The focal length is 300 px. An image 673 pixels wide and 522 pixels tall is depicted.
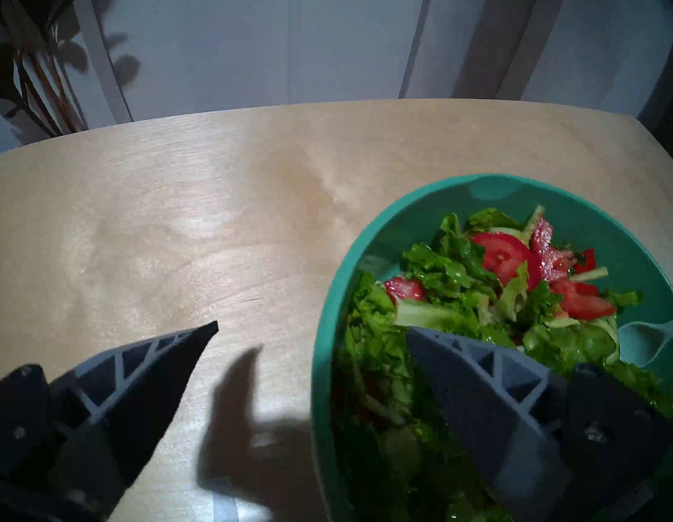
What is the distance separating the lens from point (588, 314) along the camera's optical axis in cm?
16.0

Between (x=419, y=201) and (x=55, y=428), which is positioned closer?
(x=55, y=428)

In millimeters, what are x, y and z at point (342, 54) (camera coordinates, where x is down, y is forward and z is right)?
(-860, 1152, 34)

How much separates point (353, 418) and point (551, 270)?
147 millimetres

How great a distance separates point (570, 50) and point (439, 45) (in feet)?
2.505

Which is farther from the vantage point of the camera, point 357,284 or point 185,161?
point 185,161

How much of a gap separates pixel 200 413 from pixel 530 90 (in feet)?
6.788

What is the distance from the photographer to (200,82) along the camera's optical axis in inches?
48.29

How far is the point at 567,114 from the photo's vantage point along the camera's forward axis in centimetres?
41.4

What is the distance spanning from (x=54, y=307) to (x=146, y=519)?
15.4 cm

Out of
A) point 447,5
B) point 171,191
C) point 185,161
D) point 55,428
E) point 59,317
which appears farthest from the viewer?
point 447,5

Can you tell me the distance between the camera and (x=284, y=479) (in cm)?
14.8

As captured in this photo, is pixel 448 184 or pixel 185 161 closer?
pixel 448 184

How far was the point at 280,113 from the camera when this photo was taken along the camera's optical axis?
0.316 meters

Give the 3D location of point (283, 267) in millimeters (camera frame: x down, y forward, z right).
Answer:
(5, 215, -38)

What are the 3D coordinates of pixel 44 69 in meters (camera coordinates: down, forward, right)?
(-0.693, 0.757, -1.057)

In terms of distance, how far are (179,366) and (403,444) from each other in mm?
88

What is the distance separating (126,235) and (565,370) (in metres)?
0.295

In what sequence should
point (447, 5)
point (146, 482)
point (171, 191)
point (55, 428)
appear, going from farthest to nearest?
point (447, 5) → point (171, 191) → point (146, 482) → point (55, 428)

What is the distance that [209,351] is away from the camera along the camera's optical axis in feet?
0.585

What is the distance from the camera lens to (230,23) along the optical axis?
1060 mm

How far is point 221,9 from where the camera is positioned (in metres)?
1.001

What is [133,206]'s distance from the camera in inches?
8.96
